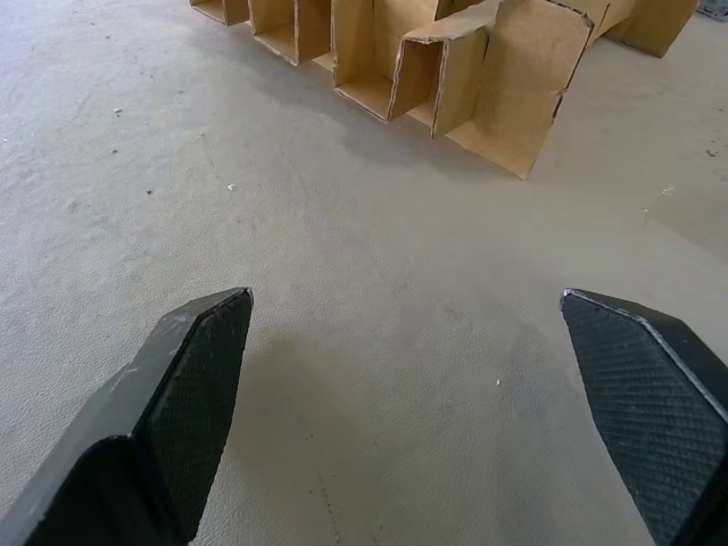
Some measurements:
> Say the depth of the spot at pixel (319,149). Report lengths in cm.
Roughly 16 cm.
> Guess how far the spot at pixel (526,407) is from the lens. Report lengths in cm.
The spot at pixel (526,407) sits about 10 cm away.
> Please determine how far apart the spot at pixel (456,51) and the spot at pixel (373,185) are. Report lengths in cm.
5 cm or so.
> Taking depth into account, what's the distance between the spot at pixel (547,61) and the spot at pixel (435,419) (cm)?
Best guess: 11 cm.
> In the actual world, the spot at pixel (526,407) is how far from the spot at pixel (319,149) (cm)?
Around 11 cm.
> How far away does the spot at pixel (456,51) sit from the point where this was shot (cm)?
Somewhere near 13 cm.
> From the camera, how far is the spot at pixel (373,185) (cm)?
That's 15 cm.
> Please tell me the depth of the spot at pixel (435,419) as seen from the camera. Report lengths in cm.
Looks like 10 cm.
